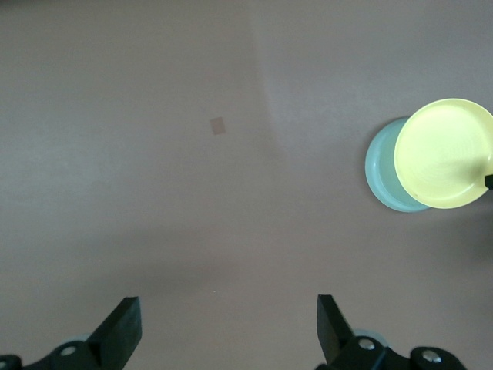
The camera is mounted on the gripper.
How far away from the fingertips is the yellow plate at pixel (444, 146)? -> Close to 44.8 cm.
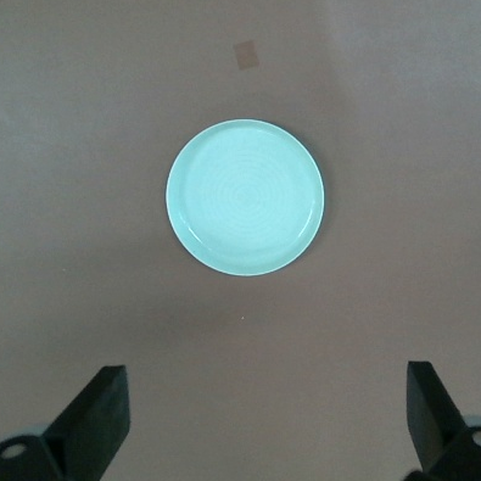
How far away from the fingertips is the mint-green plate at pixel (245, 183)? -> Close to 41.1 cm.
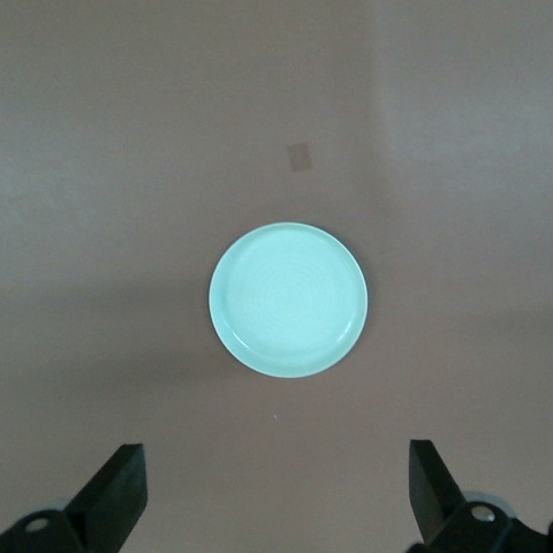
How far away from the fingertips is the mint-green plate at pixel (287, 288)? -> Close to 37.4 cm.
